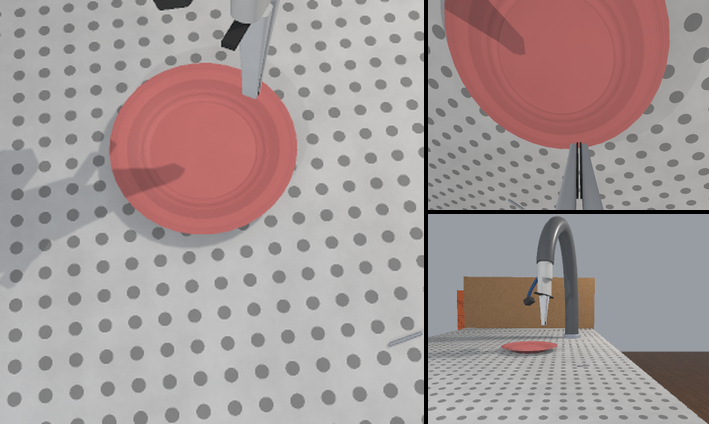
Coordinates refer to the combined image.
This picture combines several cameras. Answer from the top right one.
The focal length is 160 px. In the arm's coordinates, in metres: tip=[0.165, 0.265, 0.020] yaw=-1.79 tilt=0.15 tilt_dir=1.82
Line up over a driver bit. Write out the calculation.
Driver bit: at (516, 205)
Where the gripper would land: (589, 97)
Error right in the picture ≈ -0.140 m
Error up in the picture ≈ -0.243 m
Picture right, in the arm's axes = (cos(yaw), sin(yaw)) = (cos(-1.79), sin(-1.79)) = (-0.217, -0.976)
Picture up, in the arm's axes = (-sin(yaw), cos(yaw)) = (0.976, -0.217)
Move = error right × picture right + error up × picture up = -0.140 × (-0.217, -0.976) + (-0.243) × (0.976, -0.217) = (-0.207, 0.189) m
New position = tip + move = (0.165, 0.265) + (-0.207, 0.189) = (-0.042, 0.454) m
Length of the move = √((-0.207)² + 0.189²) = 0.280 m
Already lined up (within 0.02 m)? 0.280 ≥ 0.02, so no
